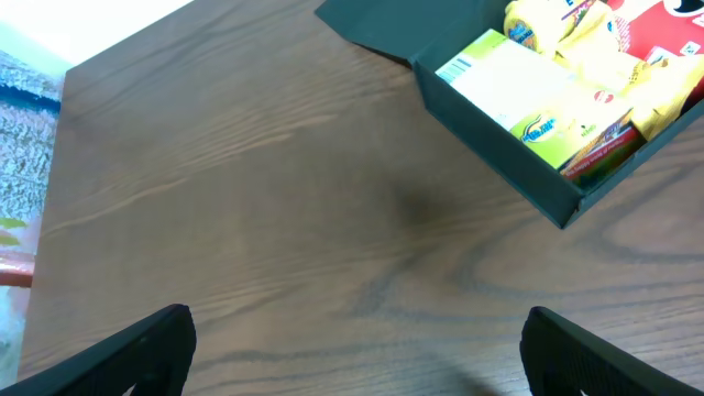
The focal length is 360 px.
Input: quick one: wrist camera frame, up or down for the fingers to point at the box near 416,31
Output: Nudge it up.
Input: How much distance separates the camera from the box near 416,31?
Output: The box near 416,31 sits about 42.5 centimetres away.
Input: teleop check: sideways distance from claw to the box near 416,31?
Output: Looks like 7.2 centimetres right.
